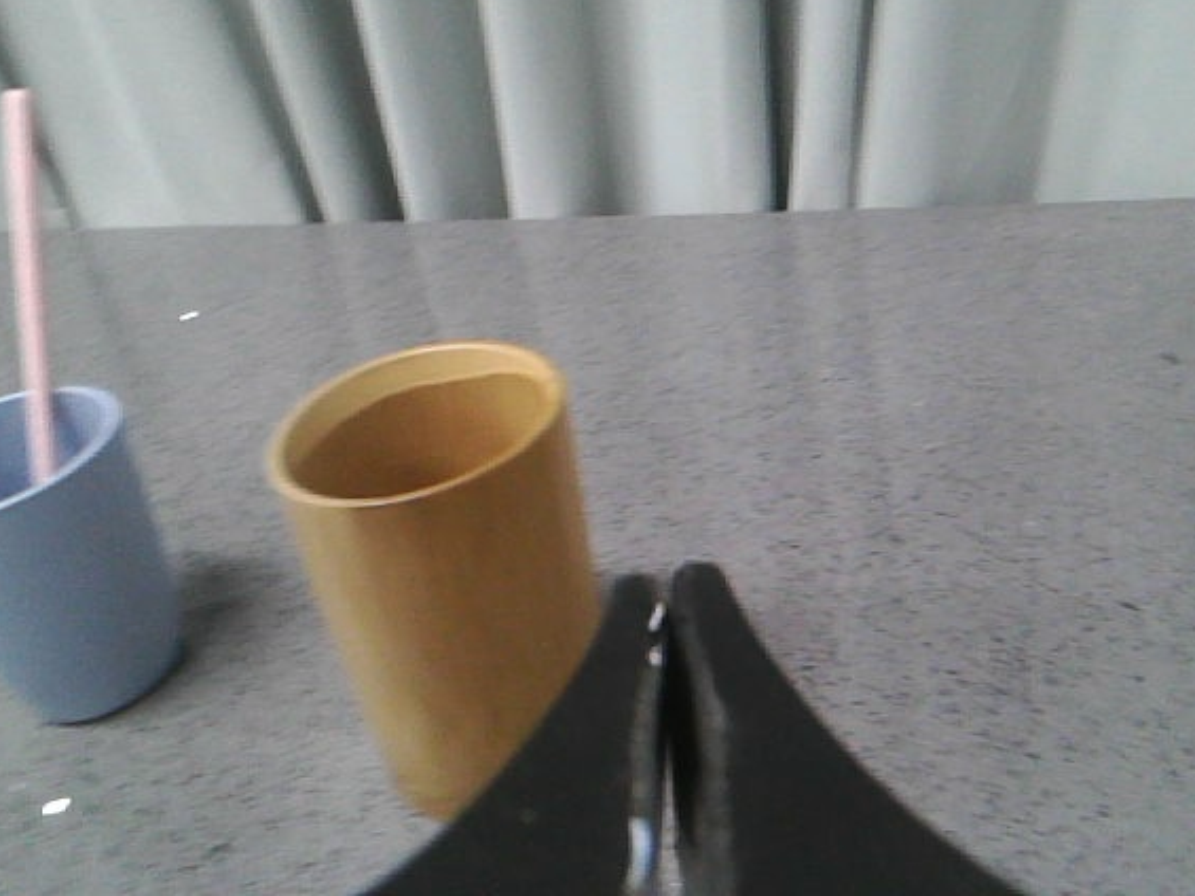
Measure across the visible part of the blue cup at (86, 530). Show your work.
Physical span ≈ 12.0 cm
Endpoints: (86, 387), (86, 721)
Span in pixels = 721 - 387 = 334 px
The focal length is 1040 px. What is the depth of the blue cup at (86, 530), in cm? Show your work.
Depth = focal length × physical span / span in pixels = 1040 × 12.0 / 334 = 37.4 cm
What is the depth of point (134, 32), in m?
0.716
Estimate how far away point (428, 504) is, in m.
0.262
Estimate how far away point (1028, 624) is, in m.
0.369
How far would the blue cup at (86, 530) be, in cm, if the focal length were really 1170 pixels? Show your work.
Depth = focal length × physical span / span in pixels = 1170 × 12.0 / 334 = 42.0 cm
